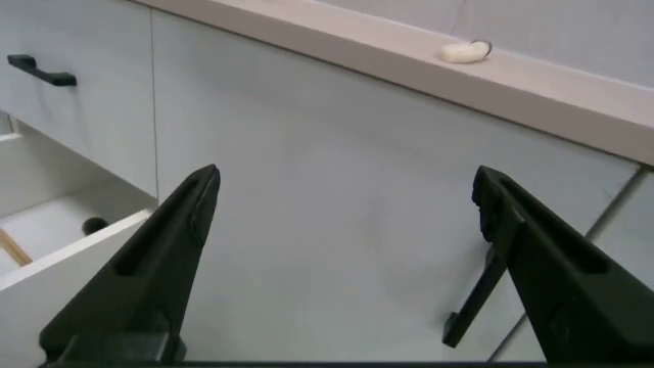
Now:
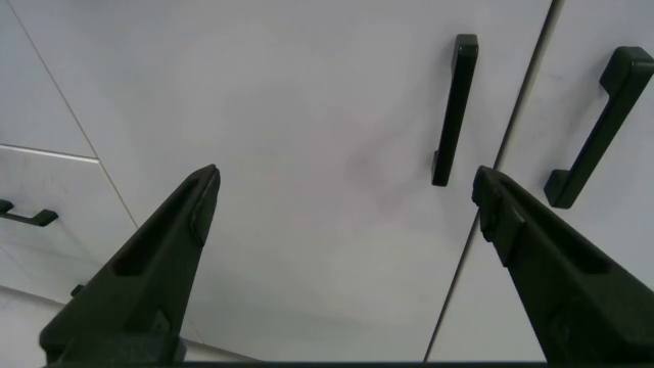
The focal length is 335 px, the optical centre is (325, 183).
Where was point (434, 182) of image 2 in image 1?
[445, 341]
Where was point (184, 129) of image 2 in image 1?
[242, 206]
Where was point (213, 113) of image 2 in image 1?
[272, 206]
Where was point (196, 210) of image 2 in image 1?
on the gripper
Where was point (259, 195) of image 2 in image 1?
[282, 282]
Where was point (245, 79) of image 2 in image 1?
[312, 193]
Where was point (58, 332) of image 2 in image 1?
on the gripper
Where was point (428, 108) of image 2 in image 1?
[459, 276]
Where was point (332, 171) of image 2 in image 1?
[356, 290]
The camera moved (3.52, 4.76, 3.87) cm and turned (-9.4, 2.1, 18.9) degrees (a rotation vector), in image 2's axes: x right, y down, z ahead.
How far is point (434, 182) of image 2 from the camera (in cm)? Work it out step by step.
Match in image 1: (445, 341)
Lens distortion: small
With the camera's turn undone = (445, 341) rotated by (9.4, -2.1, -18.9) degrees = (459, 236)
Disparity in y = 236 − 182 = 54 px
Pixels from centre = 236 − 183 = 53 px
Depth = (focal length × move down − pixels from centre × move ahead) / disparity = (335 × 4.76 − 53 × 3.87) / 54 = (1594.6 − 205.11) / 54 = 1389.49 / 54 = 25.7 cm
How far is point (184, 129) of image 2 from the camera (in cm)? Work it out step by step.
Match in image 1: (242, 206)
Lens distortion: small
With the camera's turn undone = (242, 206) rotated by (9.4, -2.1, -18.9) degrees = (232, 180)
Disparity in y = 180 − 129 = 51 px
Pixels from centre = 180 − 183 = -3 px
Depth = (focal length × move down − pixels from centre × move ahead) / disparity = (335 × 4.76 − (-3) × 3.87) / 51 = (1594.6 − (-11.61)) / 51 = 1606.21 / 51 = 31.5 cm
